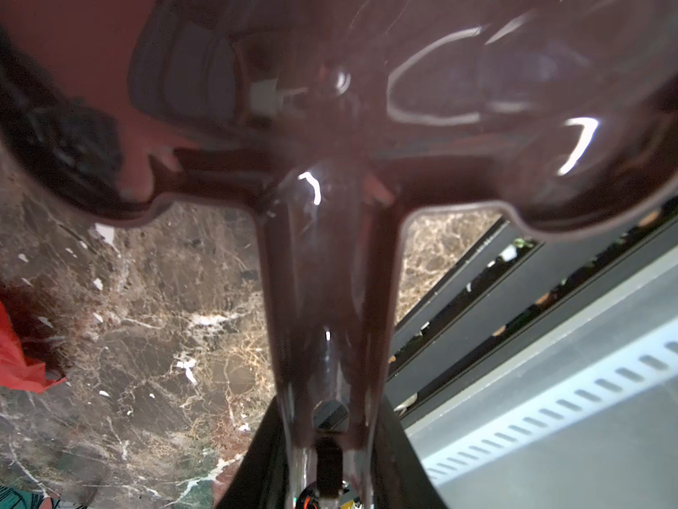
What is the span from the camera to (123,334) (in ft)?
0.518

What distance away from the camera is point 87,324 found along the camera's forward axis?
155 mm

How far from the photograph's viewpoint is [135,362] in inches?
6.80

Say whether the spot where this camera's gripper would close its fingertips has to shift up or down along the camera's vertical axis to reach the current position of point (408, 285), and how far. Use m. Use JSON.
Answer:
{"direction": "up", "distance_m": 0.036}

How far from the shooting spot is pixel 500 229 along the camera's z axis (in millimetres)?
108

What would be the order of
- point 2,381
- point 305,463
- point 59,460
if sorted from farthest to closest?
point 59,460
point 2,381
point 305,463

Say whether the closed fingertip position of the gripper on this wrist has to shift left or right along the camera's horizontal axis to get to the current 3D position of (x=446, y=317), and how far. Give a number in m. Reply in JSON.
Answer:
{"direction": "right", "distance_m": 0.054}

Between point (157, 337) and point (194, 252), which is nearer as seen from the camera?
point (194, 252)

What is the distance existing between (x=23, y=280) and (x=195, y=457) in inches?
7.63

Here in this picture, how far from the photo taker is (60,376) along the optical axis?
7.44 inches

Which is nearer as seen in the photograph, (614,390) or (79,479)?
(614,390)

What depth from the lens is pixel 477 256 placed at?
0.116 m

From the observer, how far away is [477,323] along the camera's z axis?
0.449 ft

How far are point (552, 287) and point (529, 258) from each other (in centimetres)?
2.0

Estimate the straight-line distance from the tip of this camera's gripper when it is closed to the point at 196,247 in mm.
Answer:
81

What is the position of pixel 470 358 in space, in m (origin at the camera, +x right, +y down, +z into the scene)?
(0.069, 0.051, 0.155)

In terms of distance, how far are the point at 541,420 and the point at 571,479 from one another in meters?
0.088

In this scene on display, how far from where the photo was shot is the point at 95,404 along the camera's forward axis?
0.207m

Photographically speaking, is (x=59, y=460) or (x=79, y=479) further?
(x=79, y=479)

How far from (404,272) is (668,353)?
127 mm

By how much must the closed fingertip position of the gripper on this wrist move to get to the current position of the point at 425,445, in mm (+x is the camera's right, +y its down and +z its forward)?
(63, 74, 107)

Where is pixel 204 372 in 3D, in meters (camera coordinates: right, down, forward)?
(-0.083, 0.068, 0.174)

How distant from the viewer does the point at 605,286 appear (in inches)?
4.69

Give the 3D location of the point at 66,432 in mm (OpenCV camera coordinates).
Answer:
(-234, 143, 241)

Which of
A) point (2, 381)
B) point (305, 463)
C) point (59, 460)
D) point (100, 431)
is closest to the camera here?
point (305, 463)

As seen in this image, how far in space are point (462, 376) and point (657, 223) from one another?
10.2cm

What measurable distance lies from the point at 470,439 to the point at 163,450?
249 millimetres
